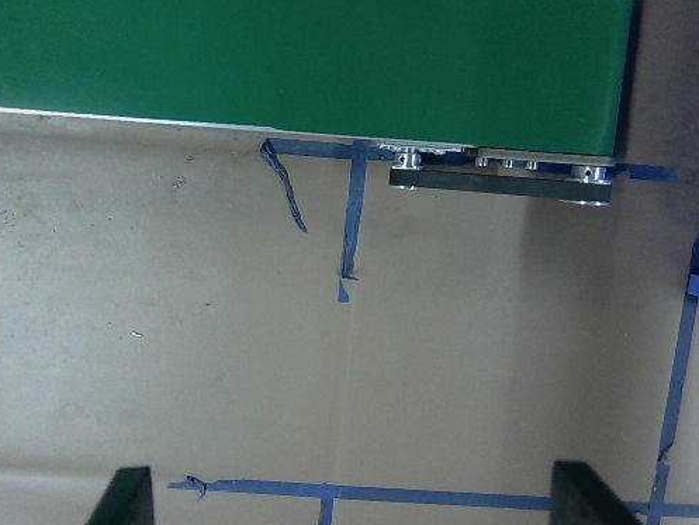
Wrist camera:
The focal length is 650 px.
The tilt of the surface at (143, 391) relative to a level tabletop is 0 degrees.
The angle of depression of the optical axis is 79 degrees.
